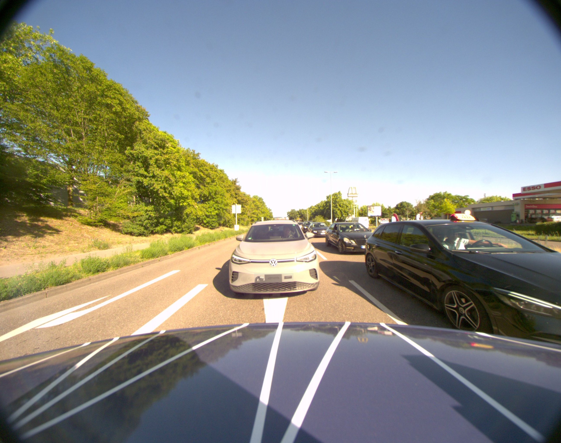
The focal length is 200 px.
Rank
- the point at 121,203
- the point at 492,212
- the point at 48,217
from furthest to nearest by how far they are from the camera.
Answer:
the point at 492,212
the point at 121,203
the point at 48,217

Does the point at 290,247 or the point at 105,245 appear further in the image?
the point at 105,245

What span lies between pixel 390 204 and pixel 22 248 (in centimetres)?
7215

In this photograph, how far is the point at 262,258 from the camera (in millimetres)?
3887

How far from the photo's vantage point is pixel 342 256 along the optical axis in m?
9.09

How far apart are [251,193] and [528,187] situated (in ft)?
229

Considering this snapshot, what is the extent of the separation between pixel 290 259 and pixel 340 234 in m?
6.61

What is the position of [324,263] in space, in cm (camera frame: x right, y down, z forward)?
(172, 158, 788)

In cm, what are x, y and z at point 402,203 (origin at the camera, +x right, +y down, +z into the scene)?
(3926, -653, 6417)

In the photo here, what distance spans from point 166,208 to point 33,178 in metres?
7.17

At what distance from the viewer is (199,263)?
858 centimetres

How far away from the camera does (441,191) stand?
222 feet

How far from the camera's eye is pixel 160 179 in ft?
47.0

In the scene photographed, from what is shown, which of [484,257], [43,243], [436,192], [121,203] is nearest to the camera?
[484,257]

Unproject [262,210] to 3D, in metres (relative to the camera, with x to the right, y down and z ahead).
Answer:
(-7.41, -4.99, 76.73)

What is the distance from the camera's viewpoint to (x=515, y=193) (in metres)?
35.0

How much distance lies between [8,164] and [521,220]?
59.7 meters

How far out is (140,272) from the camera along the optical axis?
746 cm

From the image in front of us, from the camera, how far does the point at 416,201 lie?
38053 mm

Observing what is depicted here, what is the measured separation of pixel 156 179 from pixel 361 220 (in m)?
31.8

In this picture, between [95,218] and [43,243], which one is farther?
[95,218]

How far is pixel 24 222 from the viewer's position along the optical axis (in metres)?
10.3

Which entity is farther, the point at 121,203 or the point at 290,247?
the point at 121,203
